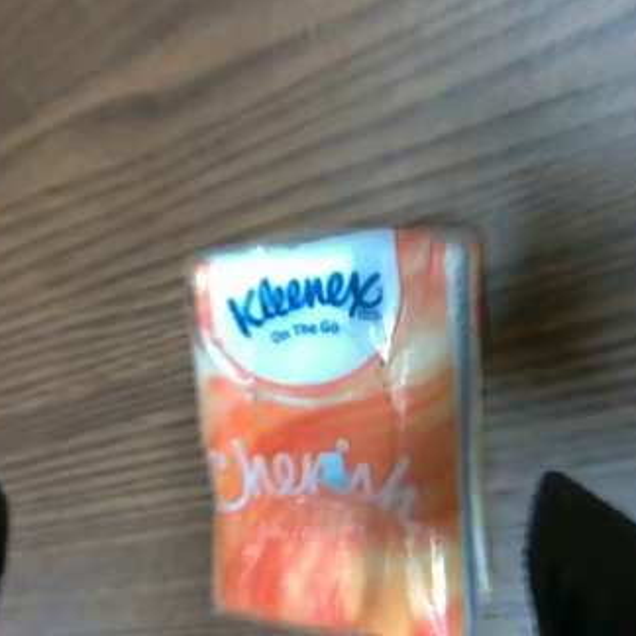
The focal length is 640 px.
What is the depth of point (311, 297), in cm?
10.9
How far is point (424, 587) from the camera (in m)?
0.108
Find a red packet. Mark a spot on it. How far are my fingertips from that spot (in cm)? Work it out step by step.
Where the fingertips would meet: pixel (252, 509), depth ≈ 9.5 cm
Red packet: pixel (338, 313), depth ≈ 10.7 cm
Ahead = object depth − fingertip depth = 10.7 − 9.5 = 1.2 cm
Right of the fingertips ≈ 1.4 cm
Down from the fingertips ≈ -2.9 cm
Distance = √(ahead² + right² + down²) = √(1.2² + 1.4² + (-2.9)²) = 3.4 cm
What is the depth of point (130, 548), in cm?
16.9
